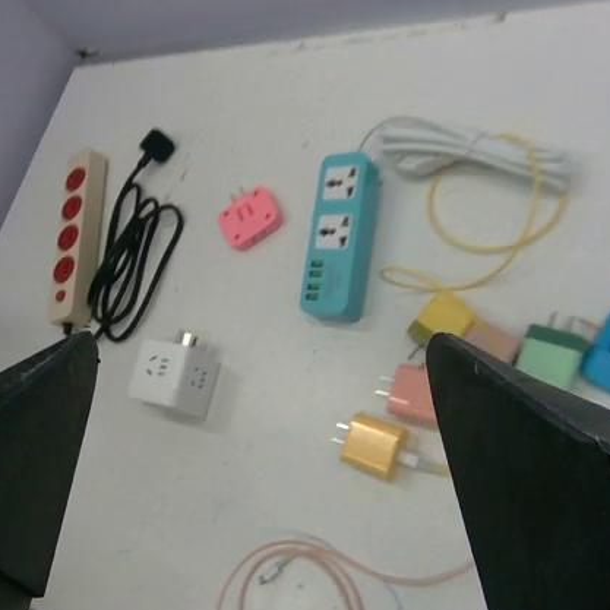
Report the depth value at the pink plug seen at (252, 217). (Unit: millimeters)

around 617 mm

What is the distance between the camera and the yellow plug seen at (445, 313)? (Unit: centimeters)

around 47.1 cm

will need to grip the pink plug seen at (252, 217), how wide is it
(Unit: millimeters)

around 65 mm

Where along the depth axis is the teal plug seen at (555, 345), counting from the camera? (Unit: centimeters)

around 42.3 cm

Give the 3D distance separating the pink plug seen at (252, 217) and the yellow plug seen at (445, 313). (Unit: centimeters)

around 23.7 cm

